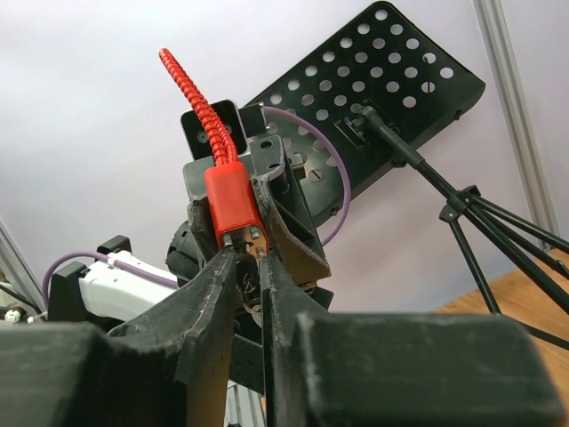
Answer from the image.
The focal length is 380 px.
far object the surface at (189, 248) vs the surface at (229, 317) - The surface at (189, 248)
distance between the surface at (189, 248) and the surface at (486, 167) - 74.1 cm
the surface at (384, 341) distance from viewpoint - 3.4 cm
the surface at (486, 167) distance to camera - 83.7 cm
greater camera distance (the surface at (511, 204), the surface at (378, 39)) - The surface at (511, 204)
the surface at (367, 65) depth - 71.5 cm
